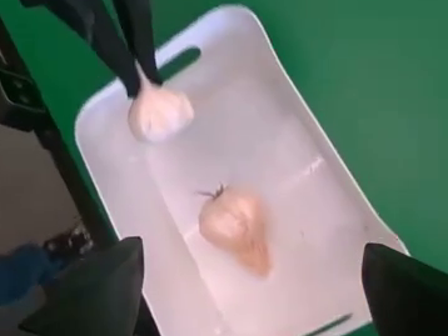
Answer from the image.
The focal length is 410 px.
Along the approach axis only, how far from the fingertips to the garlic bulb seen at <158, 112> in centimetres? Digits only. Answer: 10.5
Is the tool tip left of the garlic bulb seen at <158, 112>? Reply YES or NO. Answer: NO
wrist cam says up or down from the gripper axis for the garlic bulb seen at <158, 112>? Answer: up
